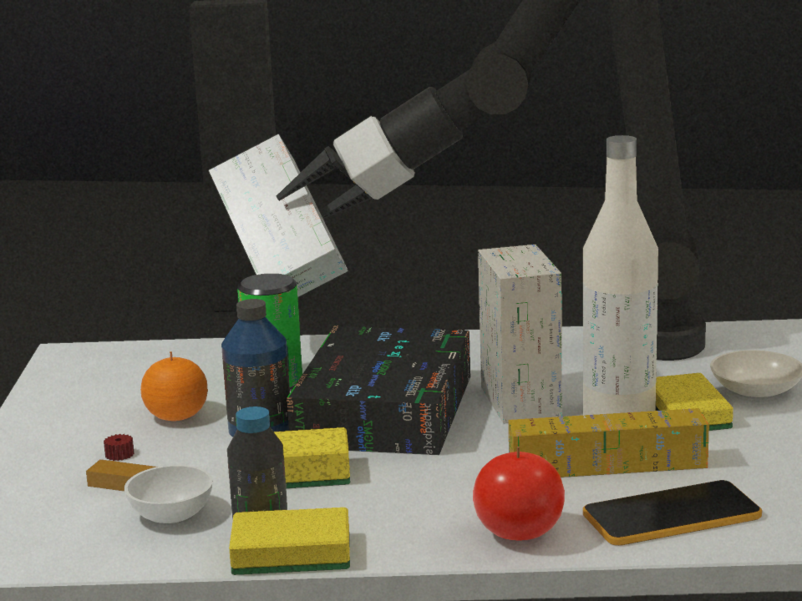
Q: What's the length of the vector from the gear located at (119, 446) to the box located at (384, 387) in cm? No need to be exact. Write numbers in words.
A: Twenty-eight centimetres.
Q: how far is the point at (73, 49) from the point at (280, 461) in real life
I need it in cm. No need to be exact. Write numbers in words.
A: Three hundred eighty-six centimetres.
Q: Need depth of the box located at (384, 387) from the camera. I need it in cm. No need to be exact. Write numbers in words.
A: One hundred sixty-two centimetres.
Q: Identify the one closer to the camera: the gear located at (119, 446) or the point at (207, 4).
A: The gear located at (119, 446).
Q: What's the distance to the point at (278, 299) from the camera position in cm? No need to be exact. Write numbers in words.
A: One hundred seventy-three centimetres.
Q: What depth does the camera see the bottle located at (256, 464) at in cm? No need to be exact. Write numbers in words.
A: One hundred forty-three centimetres.
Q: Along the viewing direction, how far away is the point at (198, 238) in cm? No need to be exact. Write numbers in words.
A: Four hundred fifty-five centimetres.
